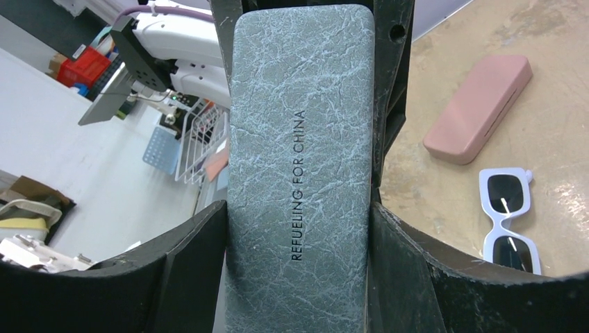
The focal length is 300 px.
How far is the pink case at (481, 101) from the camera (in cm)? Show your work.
True size ≈ 16.6 cm
Endpoints: (442, 159), (513, 55)
Size in the image = √((513 − 442)² + (159 − 55)²) = 126 px
Depth = focal length × true size ÷ size in the image = 300 × 16.6 ÷ 126 = 39.5 cm
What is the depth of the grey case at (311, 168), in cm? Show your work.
True size ≈ 6.1 cm
Endpoints: (230, 166), (370, 170)
Size in the image = √((370 − 230)² + (170 − 166)²) = 140 px
Depth = focal length × true size ÷ size in the image = 300 × 6.1 ÷ 140 = 13.1 cm
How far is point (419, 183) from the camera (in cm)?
43.7
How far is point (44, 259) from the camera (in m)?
0.810
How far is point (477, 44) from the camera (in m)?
0.493
